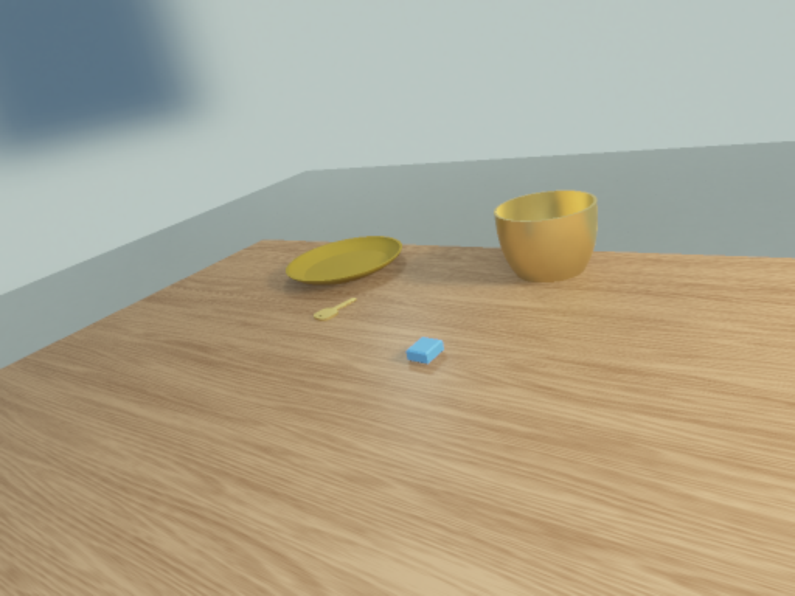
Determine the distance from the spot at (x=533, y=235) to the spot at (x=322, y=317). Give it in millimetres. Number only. 240
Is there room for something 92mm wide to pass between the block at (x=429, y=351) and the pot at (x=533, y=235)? yes
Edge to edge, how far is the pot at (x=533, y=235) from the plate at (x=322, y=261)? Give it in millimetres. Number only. 141
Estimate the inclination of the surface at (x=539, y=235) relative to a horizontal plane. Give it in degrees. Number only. 88
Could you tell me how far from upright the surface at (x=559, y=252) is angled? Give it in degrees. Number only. 10
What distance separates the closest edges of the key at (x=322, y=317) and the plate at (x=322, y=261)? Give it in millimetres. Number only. 36
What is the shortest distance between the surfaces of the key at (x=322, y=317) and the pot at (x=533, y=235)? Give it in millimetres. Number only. 172
